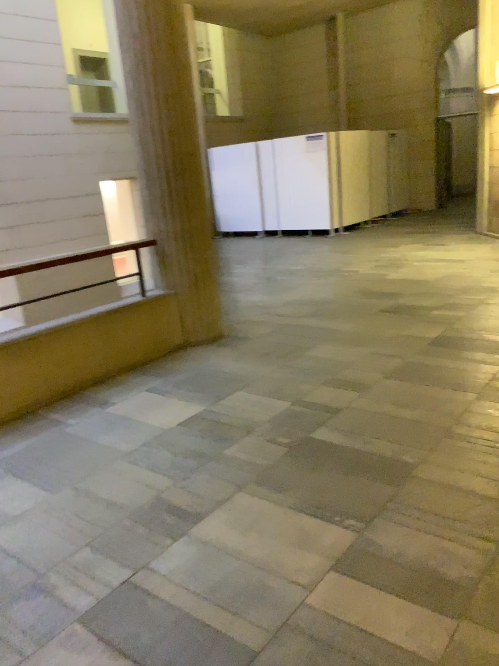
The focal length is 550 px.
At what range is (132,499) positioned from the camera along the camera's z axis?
8.26 ft

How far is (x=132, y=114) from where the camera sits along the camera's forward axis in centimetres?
434

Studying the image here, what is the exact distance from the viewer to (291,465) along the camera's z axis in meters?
2.69

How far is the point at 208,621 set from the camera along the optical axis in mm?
1786

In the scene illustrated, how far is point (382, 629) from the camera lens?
1.70 metres

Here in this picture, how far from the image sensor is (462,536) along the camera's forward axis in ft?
6.77

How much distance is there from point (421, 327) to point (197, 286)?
6.21ft

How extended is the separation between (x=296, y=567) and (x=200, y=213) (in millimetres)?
3208

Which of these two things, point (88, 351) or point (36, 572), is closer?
point (36, 572)

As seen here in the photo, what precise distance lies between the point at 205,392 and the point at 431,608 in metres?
2.18

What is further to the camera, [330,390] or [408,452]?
[330,390]

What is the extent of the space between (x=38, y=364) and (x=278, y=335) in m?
1.94

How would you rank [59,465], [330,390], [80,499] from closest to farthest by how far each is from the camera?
[80,499]
[59,465]
[330,390]

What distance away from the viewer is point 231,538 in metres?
2.19

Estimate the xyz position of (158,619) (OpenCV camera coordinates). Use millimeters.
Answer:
(-295, 964, 1822)

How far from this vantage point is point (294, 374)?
152 inches

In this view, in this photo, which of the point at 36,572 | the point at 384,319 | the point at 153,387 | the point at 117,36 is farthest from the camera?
the point at 384,319

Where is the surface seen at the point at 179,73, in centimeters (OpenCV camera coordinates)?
(-53, -193, 424)

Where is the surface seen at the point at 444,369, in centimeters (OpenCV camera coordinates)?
(131, 29, 369)

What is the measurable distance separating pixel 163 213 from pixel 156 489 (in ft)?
8.23

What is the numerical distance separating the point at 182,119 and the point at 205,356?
1.85 metres

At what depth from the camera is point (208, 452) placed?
114 inches

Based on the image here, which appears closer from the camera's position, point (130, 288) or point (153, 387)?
point (153, 387)
